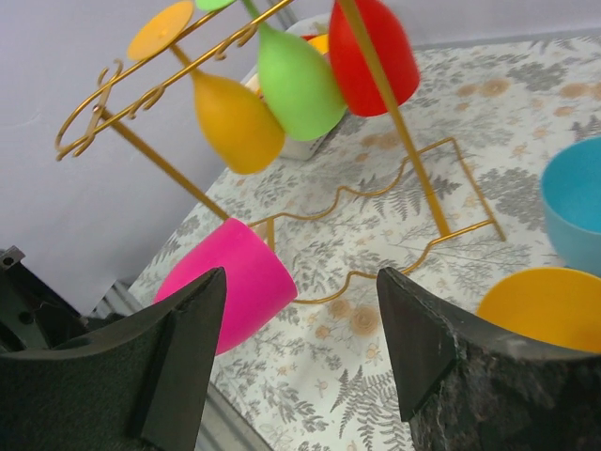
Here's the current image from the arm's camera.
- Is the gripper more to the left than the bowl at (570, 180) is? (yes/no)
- Yes.
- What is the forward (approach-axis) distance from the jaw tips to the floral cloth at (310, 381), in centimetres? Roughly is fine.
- 6 centimeters.
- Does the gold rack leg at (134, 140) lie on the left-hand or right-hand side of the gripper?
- Left.
